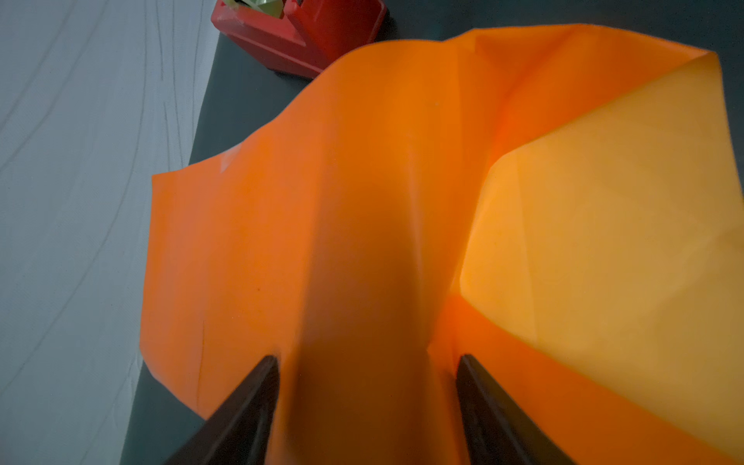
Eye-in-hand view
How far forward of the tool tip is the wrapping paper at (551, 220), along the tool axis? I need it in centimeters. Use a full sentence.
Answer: The gripper's remaining advance to be level with the wrapping paper is 4.3 centimeters.
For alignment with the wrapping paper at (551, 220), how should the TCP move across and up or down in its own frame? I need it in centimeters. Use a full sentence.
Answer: The sideways and vertical offset from the gripper's axis to the wrapping paper at (551, 220) is 8.2 centimeters to the right and 3.8 centimeters up.
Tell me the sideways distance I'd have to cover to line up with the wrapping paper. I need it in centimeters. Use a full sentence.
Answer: Taken left-right from the claw, the wrapping paper is located 8.2 centimeters to the right.
